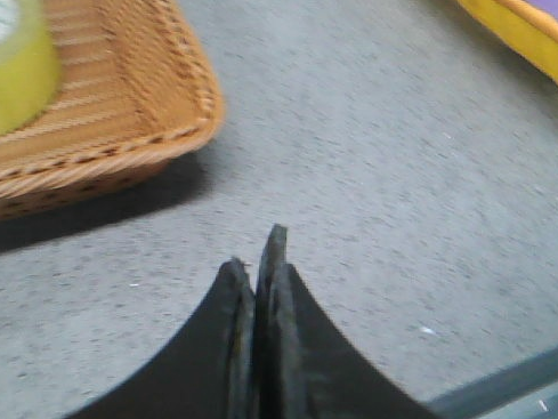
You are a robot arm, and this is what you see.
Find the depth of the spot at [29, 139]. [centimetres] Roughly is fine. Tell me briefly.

The spot at [29, 139] is at a depth of 35 cm.

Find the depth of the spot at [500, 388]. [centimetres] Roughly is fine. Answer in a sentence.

Looking through the camera, the spot at [500, 388] is about 29 cm away.

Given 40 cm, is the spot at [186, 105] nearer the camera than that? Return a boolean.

True

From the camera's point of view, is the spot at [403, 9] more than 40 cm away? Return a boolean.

True

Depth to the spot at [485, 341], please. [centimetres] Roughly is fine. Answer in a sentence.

In camera coordinates, the spot at [485, 341] has a depth of 31 cm.

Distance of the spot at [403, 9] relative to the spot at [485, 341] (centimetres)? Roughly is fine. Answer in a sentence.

The spot at [485, 341] and the spot at [403, 9] sit about 30 cm from each other.

